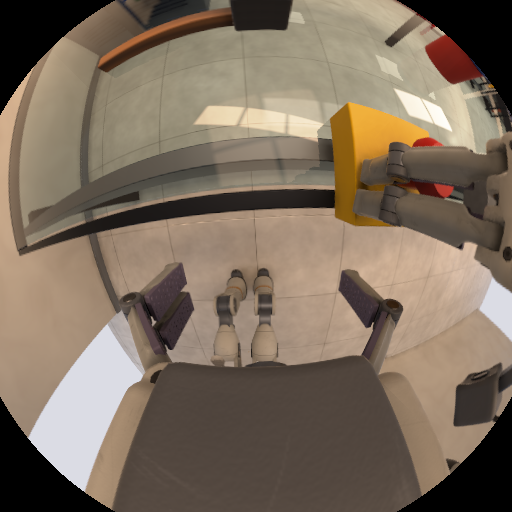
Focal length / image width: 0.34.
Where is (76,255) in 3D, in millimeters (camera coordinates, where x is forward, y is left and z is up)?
(817, 1329, 4)

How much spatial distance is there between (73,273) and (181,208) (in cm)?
139.6

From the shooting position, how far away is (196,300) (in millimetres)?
1197

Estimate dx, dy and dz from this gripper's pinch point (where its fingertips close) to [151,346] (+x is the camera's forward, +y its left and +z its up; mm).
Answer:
(-81, 44, -10)

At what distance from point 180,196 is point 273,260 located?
27.05 inches

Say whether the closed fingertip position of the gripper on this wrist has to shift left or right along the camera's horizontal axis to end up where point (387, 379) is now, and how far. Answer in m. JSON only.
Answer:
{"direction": "right", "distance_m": 0.028}

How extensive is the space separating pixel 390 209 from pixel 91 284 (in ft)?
5.441

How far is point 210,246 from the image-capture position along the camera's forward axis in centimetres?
104.9

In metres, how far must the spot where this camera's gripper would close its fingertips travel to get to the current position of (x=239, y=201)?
0.088

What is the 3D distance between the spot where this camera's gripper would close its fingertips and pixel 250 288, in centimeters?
103.7

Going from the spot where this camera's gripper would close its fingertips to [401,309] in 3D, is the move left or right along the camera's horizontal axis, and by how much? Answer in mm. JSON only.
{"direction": "right", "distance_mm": 74}

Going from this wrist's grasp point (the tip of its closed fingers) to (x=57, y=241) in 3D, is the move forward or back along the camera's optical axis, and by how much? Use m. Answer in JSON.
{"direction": "forward", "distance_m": 0.054}

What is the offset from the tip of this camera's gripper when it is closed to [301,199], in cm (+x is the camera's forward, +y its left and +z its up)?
(3.5, -3.9, 7.9)

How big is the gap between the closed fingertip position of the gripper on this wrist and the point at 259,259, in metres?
0.943

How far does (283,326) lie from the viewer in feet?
4.166

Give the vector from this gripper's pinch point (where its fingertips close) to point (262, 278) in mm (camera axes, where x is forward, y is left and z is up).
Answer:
(888, -32, -109)

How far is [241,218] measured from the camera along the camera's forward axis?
0.986 m

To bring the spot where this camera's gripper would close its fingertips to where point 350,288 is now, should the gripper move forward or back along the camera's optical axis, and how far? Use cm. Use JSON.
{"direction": "back", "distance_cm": 2.1}

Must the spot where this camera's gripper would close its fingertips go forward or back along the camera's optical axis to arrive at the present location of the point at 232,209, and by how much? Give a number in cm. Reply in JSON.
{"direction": "forward", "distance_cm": 4.0}

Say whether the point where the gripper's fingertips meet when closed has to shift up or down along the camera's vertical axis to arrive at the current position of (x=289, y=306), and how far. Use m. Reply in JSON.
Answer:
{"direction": "down", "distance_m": 0.336}
